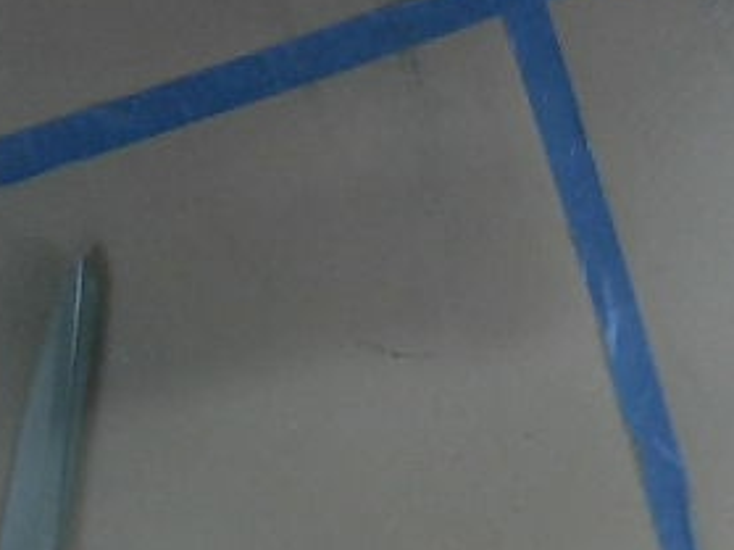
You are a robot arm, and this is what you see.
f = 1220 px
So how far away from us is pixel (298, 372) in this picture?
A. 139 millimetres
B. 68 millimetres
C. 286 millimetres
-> C
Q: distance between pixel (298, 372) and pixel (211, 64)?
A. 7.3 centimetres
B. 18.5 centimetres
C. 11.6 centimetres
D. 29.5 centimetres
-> A
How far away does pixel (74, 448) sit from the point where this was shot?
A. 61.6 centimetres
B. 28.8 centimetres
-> B
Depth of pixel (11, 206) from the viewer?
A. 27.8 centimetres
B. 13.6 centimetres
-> A
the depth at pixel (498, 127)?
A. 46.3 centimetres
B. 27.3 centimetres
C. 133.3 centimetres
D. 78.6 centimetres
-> B
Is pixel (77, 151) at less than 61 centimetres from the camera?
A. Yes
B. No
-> A
